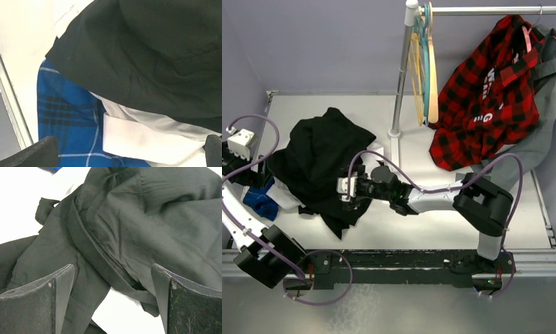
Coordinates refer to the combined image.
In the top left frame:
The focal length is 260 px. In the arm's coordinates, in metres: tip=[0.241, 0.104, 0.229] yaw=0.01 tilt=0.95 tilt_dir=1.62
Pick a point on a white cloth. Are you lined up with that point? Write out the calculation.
White cloth: pixel (142, 137)
Going straight down, the gripper lands at: (145, 136)
Error right in the image ~ -0.004 m
Error up in the image ~ -0.002 m
Image right, in the arm's axes = (cos(yaw), sin(yaw)) = (cos(0.01), sin(0.01)) = (1.000, 0.010)
Image up, in the arm's axes = (-sin(yaw), cos(yaw)) = (-0.010, 1.000)
Move = error right * image right + error up * image up = -0.004 * (1.000, 0.010) + (-0.002) * (-0.010, 1.000) = (-0.004, -0.002) m
Goal = tip + move = (0.241, 0.104) + (-0.004, -0.002) = (0.237, 0.102) m
Distance to move = sqrt((-0.004)**2 + (-0.002)**2) = 0.004 m
Lined up (within 0.02 m)? 0.004 < 0.02, so yes
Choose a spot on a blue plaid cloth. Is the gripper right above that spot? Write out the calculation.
Blue plaid cloth: pixel (78, 137)
Going straight down, the gripper lands at: (145, 136)
Error right in the image ~ -0.093 m
Error up in the image ~ -0.003 m
Image right, in the arm's axes = (cos(yaw), sin(yaw)) = (cos(0.01), sin(0.01)) = (1.000, 0.010)
Image up, in the arm's axes = (-sin(yaw), cos(yaw)) = (-0.010, 1.000)
Move = error right * image right + error up * image up = -0.093 * (1.000, 0.010) + (-0.003) * (-0.010, 1.000) = (-0.093, -0.004) m
Goal = tip + move = (0.241, 0.104) + (-0.093, -0.004) = (0.148, 0.100) m
Distance to move = sqrt((-0.093)**2 + (-0.004)**2) = 0.093 m
Lined up (within 0.02 m)? 0.093 >= 0.02, so no
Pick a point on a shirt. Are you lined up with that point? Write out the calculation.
Shirt: pixel (196, 16)
Going straight down, the gripper lands at: (145, 136)
Error right in the image ~ 0.046 m
Error up in the image ~ 0.094 m
Image right, in the arm's axes = (cos(yaw), sin(yaw)) = (cos(0.01), sin(0.01)) = (1.000, 0.010)
Image up, in the arm's axes = (-sin(yaw), cos(yaw)) = (-0.010, 1.000)
Move = error right * image right + error up * image up = 0.046 * (1.000, 0.010) + 0.094 * (-0.010, 1.000) = (0.045, 0.094) m
Goal = tip + move = (0.241, 0.104) + (0.045, 0.094) = (0.286, 0.198) m
Distance to move = sqrt(0.045**2 + 0.094**2) = 0.104 m
Lined up (within 0.02 m)? 0.104 >= 0.02, so no
